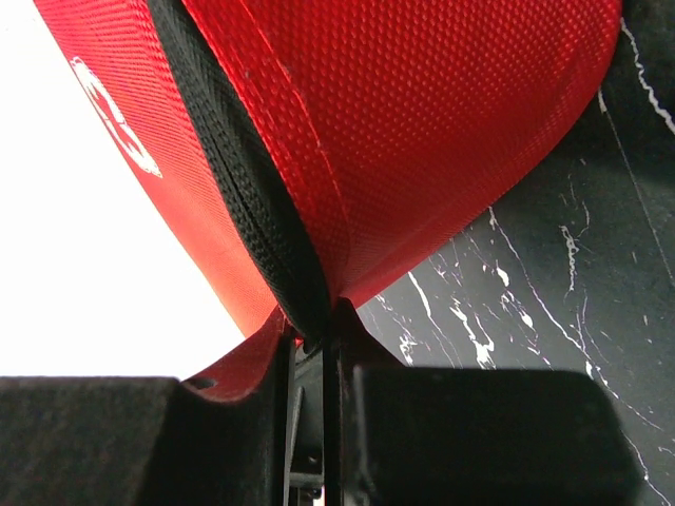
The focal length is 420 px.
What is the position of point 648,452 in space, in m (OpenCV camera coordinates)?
(0.119, 0.075, 0.158)

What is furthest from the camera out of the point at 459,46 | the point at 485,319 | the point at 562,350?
the point at 485,319

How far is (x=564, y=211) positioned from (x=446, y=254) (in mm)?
84

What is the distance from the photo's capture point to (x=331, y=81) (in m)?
0.068

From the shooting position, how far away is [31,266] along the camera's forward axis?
1.751 ft

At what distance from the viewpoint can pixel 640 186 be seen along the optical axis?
0.342 feet

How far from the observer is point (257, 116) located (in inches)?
2.68

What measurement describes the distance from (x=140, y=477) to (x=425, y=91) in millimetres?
71

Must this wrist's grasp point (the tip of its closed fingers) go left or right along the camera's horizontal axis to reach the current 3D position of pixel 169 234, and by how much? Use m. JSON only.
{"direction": "left", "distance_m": 0.229}

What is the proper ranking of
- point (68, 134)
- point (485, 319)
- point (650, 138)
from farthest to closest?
point (68, 134) > point (485, 319) > point (650, 138)

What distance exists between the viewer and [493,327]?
8.24 inches

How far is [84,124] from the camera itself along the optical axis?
0.543 meters

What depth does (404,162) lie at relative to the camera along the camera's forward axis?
0.264 feet

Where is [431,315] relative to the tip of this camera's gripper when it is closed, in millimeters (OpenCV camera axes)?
(70, 22, 124)

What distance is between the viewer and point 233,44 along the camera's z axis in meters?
0.064

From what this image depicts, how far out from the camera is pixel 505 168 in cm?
9.9

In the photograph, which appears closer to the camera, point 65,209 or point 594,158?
point 594,158

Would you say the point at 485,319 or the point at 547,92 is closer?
the point at 547,92

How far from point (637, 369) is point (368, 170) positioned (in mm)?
126

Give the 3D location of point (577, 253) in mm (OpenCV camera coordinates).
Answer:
(78, -1, 135)

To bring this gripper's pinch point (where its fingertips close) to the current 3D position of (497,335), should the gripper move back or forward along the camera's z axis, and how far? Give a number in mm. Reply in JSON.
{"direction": "forward", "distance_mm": 62}

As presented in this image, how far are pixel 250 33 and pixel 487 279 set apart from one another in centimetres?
15.8

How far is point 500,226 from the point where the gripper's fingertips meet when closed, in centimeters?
7.8

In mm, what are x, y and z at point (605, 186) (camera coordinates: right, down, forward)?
(73, -19, 113)

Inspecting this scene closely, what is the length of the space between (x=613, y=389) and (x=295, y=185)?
0.498 feet

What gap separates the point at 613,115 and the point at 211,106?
94mm

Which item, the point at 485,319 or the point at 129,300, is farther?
the point at 129,300
